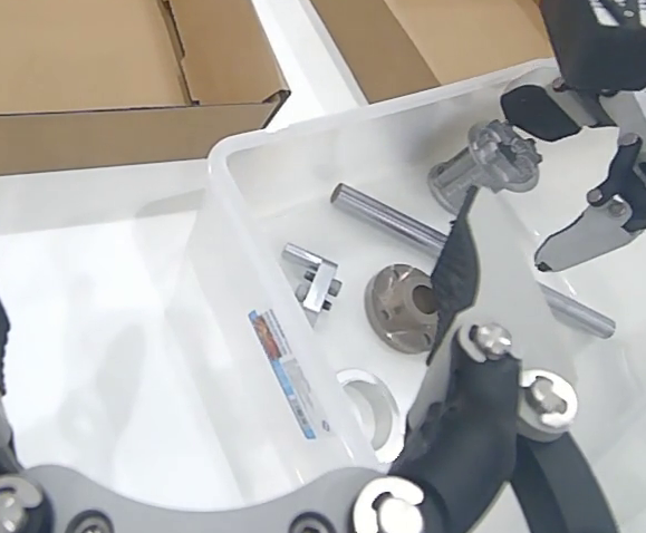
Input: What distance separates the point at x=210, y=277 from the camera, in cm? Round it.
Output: approximately 28 centimetres
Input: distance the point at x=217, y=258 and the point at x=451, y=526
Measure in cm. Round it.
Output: approximately 20 centimetres
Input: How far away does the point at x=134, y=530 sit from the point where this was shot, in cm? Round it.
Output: approximately 6 centimetres
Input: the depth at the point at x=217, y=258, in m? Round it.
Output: approximately 0.27 metres
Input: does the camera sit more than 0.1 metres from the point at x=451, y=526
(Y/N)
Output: N
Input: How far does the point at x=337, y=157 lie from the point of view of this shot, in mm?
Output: approximately 332 millimetres
